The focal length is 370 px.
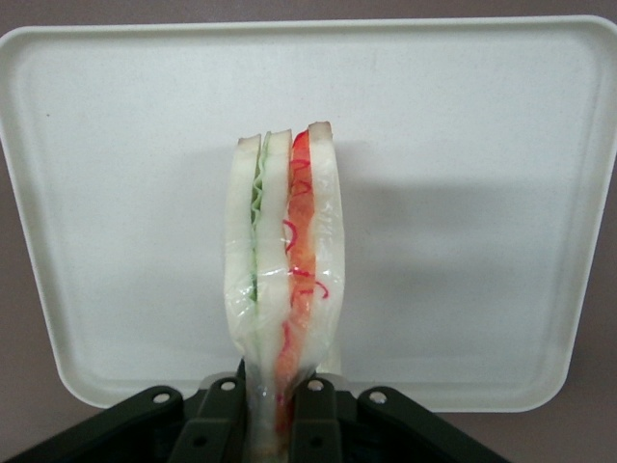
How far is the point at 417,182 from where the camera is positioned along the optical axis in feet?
0.798

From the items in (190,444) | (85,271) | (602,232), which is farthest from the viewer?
(85,271)

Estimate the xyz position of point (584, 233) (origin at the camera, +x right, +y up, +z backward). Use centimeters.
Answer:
(18.3, 0.2, -24.8)

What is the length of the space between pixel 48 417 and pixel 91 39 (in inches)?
11.55

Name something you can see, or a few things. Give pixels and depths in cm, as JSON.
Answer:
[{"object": "tray", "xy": [481, 194], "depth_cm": 24.4}, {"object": "wrapped sandwich", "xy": [284, 281], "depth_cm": 13.8}]

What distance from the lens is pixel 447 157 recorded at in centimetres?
23.8

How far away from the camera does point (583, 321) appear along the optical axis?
0.267 metres

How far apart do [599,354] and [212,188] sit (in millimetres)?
303

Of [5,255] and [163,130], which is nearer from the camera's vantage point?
[163,130]

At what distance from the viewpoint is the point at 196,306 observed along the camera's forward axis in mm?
274

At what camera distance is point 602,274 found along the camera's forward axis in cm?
25.7

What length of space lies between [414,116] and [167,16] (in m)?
0.160

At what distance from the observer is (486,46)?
21.9 cm

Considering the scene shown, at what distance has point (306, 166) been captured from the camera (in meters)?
0.158

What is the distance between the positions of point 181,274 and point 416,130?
0.614 ft

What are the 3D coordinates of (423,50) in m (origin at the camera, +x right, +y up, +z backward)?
(0.067, 0.110, -0.221)

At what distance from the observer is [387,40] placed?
0.220 m
